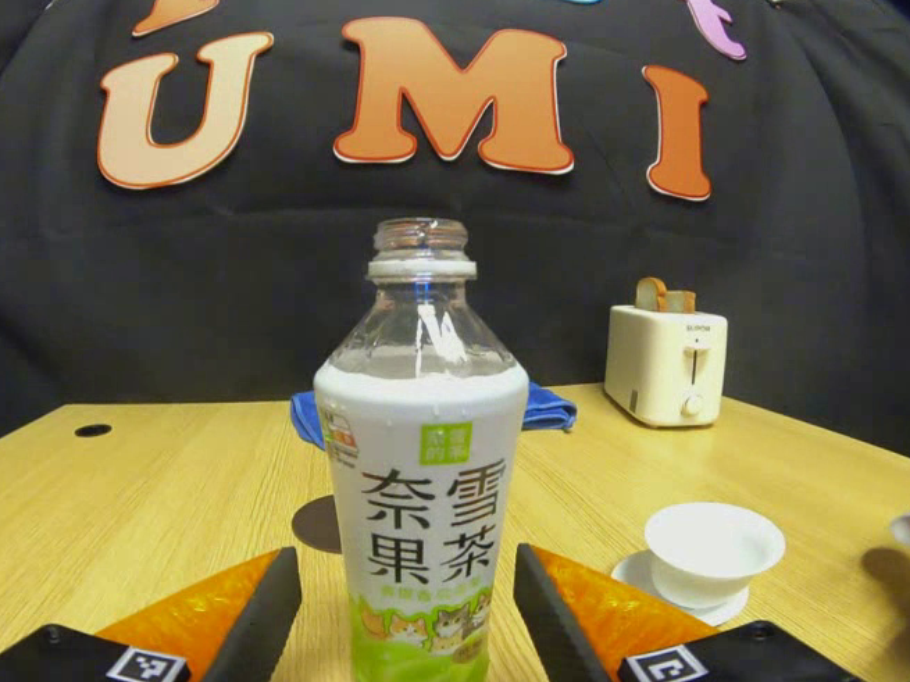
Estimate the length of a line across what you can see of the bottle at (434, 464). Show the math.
Actual size ~ 4.9 cm
Opposite edges: (332, 479), (514, 454)
Size in pixels = sqrt((514 - 332)**2 + (479 - 454)**2) = 184 px
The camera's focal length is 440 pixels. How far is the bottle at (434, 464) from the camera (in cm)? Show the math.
Distance = focal length * actual size / size in pixels = 440 * 4.9 / 184 = 11.7 cm
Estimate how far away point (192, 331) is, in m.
0.604
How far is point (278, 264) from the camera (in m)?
0.598
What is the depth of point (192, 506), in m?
0.337
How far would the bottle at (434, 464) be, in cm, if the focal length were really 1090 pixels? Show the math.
Distance = focal length * actual size / size in pixels = 1090 * 4.9 / 184 = 29.0 cm
